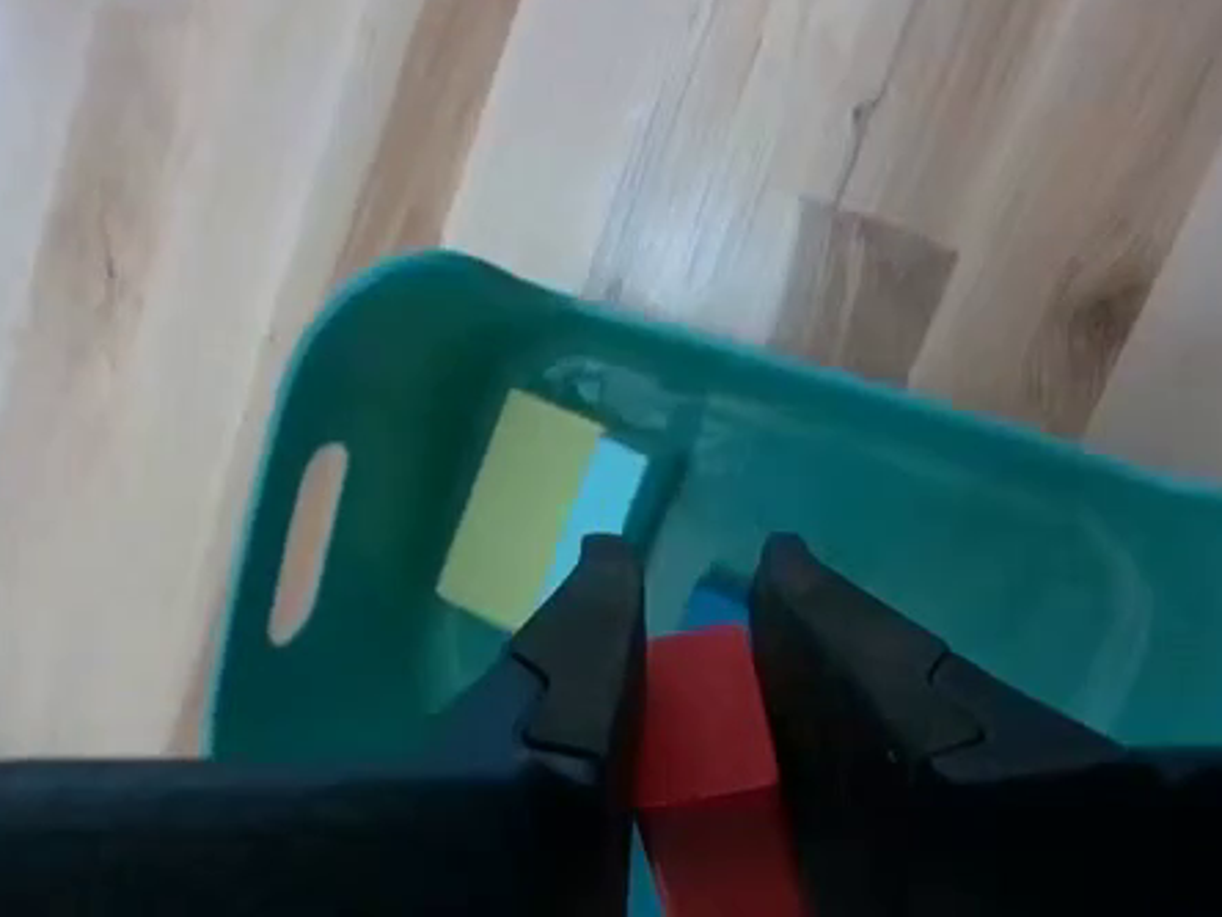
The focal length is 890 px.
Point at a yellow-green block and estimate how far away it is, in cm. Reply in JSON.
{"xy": [540, 439], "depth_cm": 23.3}
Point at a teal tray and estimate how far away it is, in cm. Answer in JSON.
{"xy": [1190, 609], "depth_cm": 20.7}
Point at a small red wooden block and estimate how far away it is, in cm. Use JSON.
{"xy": [705, 802], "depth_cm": 7.8}
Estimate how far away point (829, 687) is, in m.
0.07
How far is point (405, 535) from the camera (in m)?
0.23
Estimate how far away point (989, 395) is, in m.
0.22
